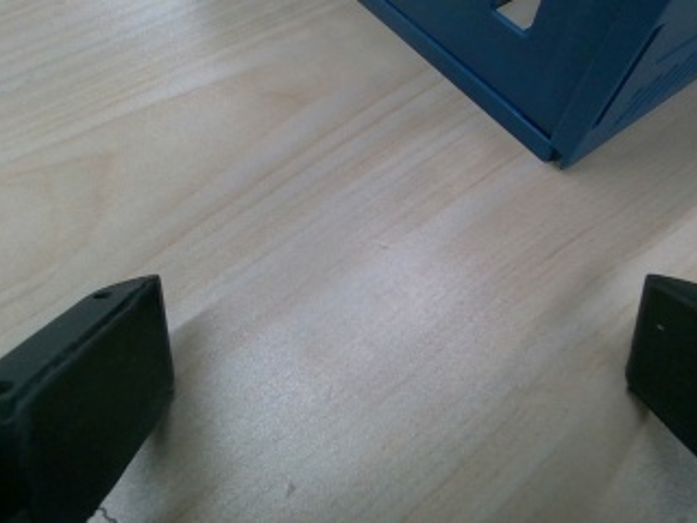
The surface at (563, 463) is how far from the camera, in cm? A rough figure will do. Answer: 9 cm
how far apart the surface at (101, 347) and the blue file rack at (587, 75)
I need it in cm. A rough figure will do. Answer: 11 cm
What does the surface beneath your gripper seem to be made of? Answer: Pale wood or wood-look laminate
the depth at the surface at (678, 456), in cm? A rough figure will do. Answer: 9 cm
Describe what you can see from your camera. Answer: I'm looking down at a light surface with a wood grain pattern. Two black gripper fingers show at the left and right edges, and the corner of a dark blue object with a cut-out in its side enters from the top right. Nothing is between the fingers.
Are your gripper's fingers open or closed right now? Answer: They are open, with a wide gap between them.
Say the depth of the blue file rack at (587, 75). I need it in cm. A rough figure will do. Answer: 10 cm
